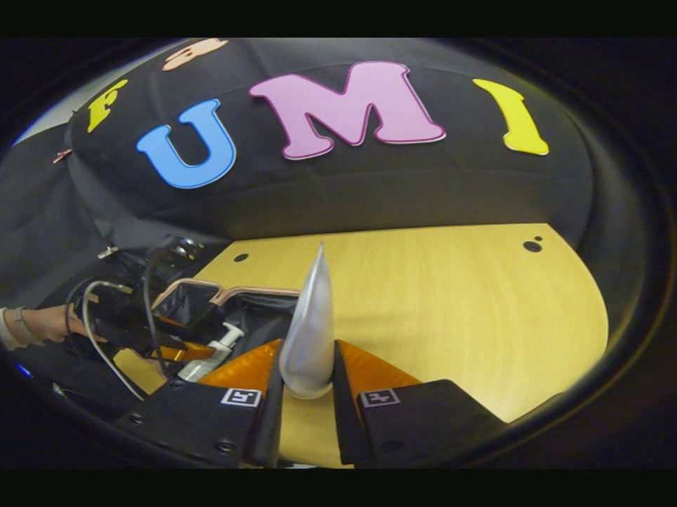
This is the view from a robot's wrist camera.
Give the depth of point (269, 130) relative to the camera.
41.4 cm
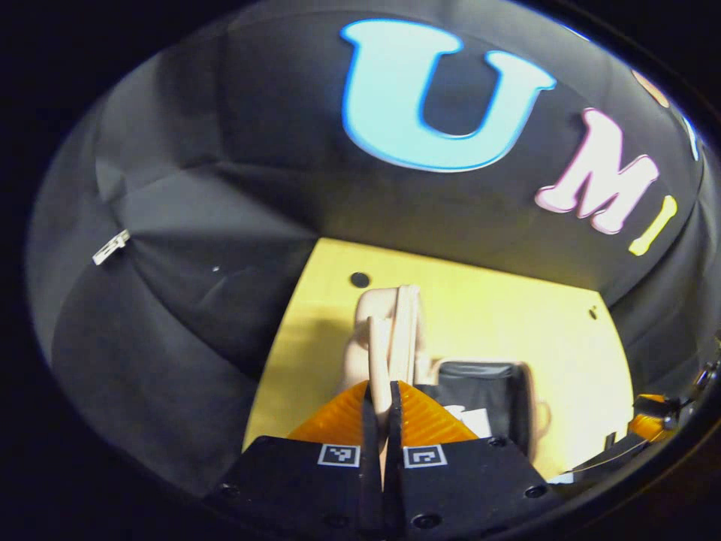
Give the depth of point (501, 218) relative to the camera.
45.9 cm
